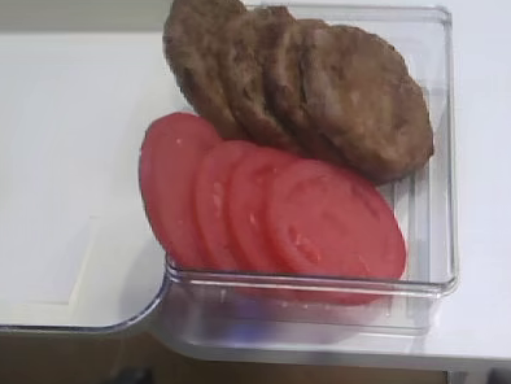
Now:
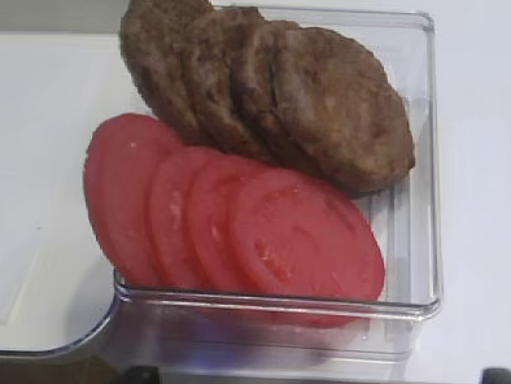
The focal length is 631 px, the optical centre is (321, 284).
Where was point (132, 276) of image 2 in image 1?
[181, 260]
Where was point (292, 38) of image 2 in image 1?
[319, 36]
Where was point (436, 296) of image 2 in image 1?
[453, 275]
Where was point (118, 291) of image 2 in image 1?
[169, 273]
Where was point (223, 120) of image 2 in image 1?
[258, 115]
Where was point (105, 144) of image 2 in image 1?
[156, 142]
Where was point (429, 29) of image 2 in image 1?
[447, 22]
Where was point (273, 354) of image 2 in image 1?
[305, 330]
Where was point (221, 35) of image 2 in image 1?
[254, 36]
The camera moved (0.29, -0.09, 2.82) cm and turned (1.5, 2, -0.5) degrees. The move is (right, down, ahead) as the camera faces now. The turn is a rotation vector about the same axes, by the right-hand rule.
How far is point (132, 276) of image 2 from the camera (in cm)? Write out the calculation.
In image 1: (181, 260)
Lens distortion: small
With the camera's turn undone = (181, 260) rotated by (-1.5, -2, 0.5) degrees = (158, 275)
Parallax in x = 158 - 132 = 26 px
Pixels from centre = 158 - 321 = -163 px
Depth = (focal length * move right - pixels from centre * move ahead) / parallax = (631 * 0.29 - (-163) * 2.82) / 26 = (182.99 - (-459.66)) / 26 = 642.65 / 26 = 24.7 cm
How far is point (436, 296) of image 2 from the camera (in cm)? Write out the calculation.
In image 1: (453, 275)
Lens distortion: small
With the camera's turn undone = (453, 275) rotated by (-1.5, -2, 0.5) degrees = (430, 293)
Parallax in x = 430 - 436 = -6 px, too small to triangulate
Depth ~ 25.6 cm
